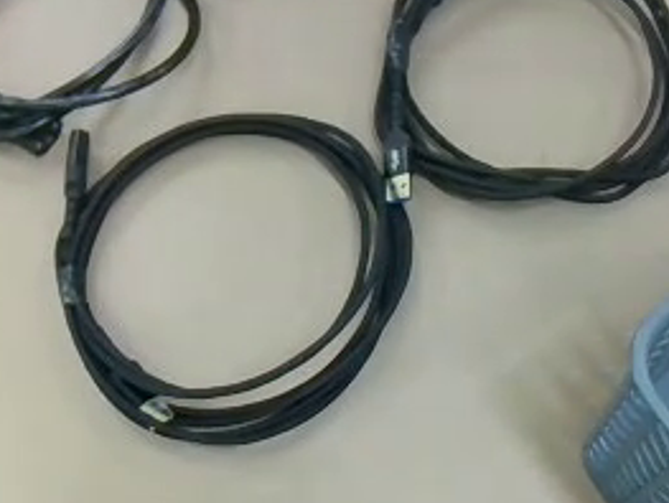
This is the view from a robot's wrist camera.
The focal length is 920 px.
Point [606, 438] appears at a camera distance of 0.339 metres.
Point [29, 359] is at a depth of 0.419 metres.
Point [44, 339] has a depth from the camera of 0.424 metres.
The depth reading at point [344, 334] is 0.421 metres.
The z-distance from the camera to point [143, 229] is 0.445 metres.
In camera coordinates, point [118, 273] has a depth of 0.436 metres.
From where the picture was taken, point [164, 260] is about 0.438 metres away.
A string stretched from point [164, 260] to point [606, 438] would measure 0.223 metres.
